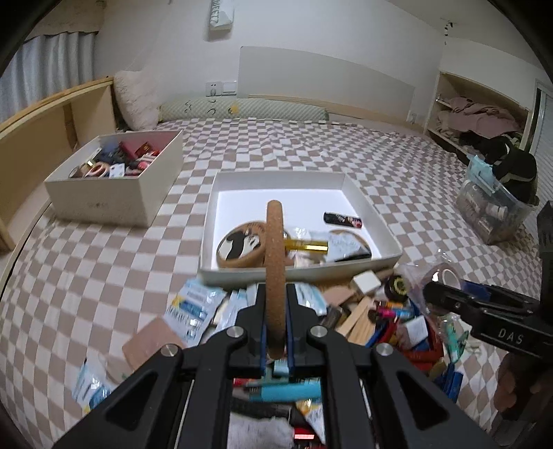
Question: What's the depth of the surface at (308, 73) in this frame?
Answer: 91.7 centimeters.

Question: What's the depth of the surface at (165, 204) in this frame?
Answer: 43.0 centimeters.

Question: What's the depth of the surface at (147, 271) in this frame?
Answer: 29.5 centimeters.

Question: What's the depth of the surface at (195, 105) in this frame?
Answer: 86.2 centimeters.

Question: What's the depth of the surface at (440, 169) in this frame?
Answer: 77.4 centimeters.

